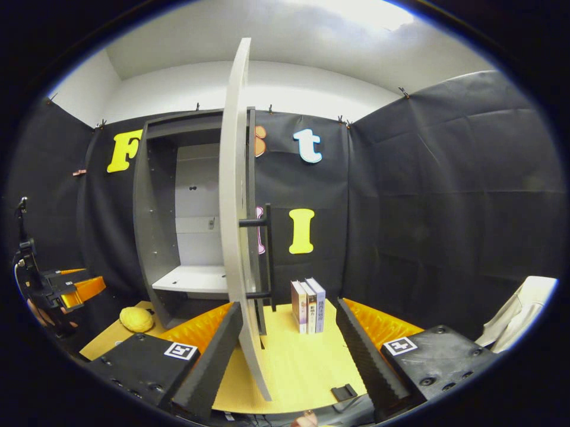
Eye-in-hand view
1. From the camera's point of view, is the surface at (350, 93) more than 2000 mm away? Yes or no?
no
2. how far apart the surface at (189, 150) and the surface at (360, 95)
Roughly is fine.
roughly 1578 mm
3. What distance separates the surface at (136, 211) from the camera? Roughly is fine.
roughly 432 mm
4. How much is the distance from the surface at (205, 142) to the surface at (430, 131)? Roughly is fine.
roughly 997 mm
5. From where this photo was taken, how far away is the surface at (430, 131)? Roughly is fine.
roughly 590 mm
6. What's the camera's distance to the surface at (435, 263)? Roughly is fine.
roughly 599 mm
